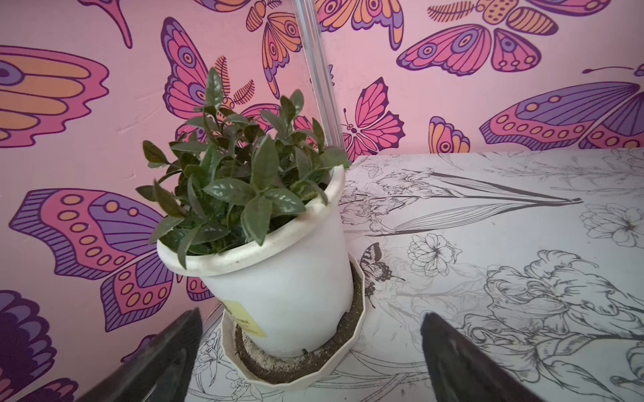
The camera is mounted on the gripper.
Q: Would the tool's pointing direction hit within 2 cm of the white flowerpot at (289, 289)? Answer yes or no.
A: no
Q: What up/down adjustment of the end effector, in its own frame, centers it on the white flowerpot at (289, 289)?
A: It's 1.7 in down.
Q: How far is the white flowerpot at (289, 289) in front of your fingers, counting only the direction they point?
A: 2.2 in in the pointing direction.
